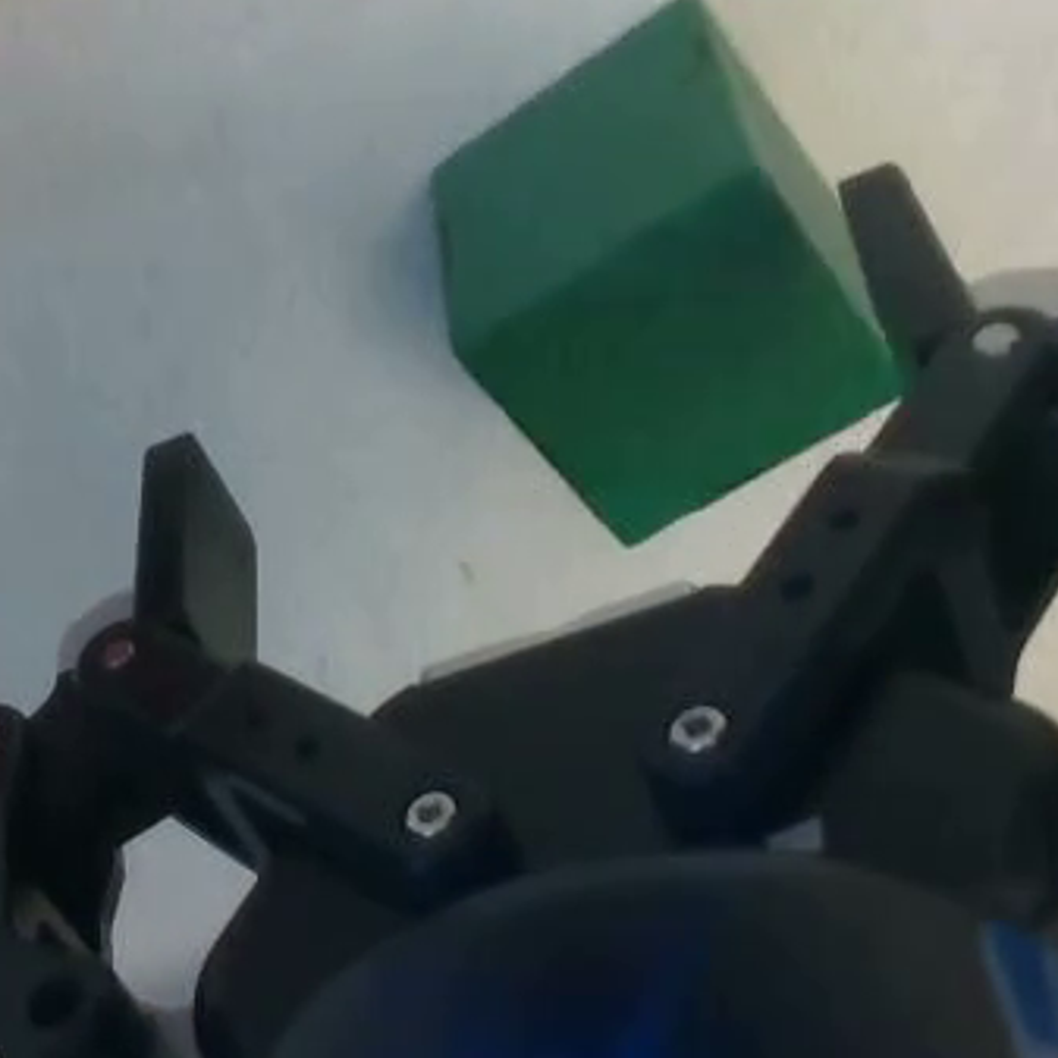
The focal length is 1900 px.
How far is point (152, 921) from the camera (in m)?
0.441
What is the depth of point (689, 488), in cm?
28.3
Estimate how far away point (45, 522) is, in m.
0.359
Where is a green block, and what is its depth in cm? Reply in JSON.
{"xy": [667, 265], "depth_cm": 25.7}
